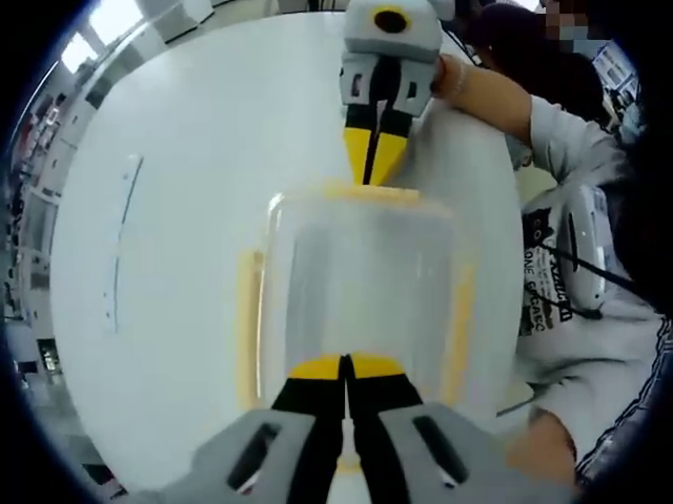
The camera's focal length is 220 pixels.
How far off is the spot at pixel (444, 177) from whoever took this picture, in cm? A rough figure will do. 22
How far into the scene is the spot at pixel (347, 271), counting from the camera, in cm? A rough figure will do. 20
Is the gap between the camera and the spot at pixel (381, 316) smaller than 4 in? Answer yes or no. No
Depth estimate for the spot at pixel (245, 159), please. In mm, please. 219
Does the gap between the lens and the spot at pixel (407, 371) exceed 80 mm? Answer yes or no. Yes
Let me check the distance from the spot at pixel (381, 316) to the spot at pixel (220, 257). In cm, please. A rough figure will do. 17
